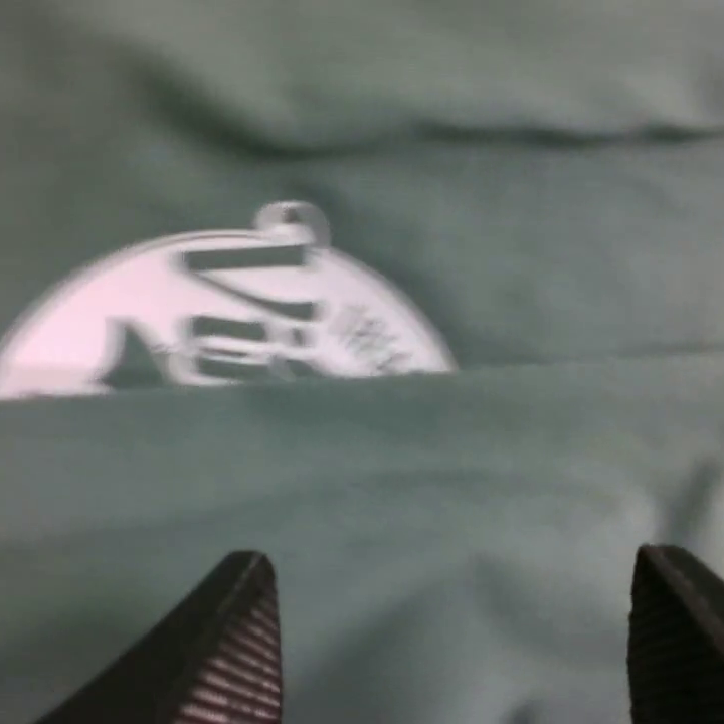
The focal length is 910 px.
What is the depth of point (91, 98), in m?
0.144
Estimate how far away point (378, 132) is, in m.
0.150
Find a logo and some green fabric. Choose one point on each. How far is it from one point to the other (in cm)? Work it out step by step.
Logo: pixel (209, 308), depth: about 15.1 cm
Green fabric: pixel (692, 199), depth: about 15.7 cm
Gap in the image plane: about 8.4 cm
Depth gap = 15.7 - 15.1 = 0.6 cm
Total distance = sqrt(gap in the image plane^2 + depth gap^2) = sqrt(8.4^2 + 0.6^2) = 8.4 cm
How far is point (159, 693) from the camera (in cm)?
8.1
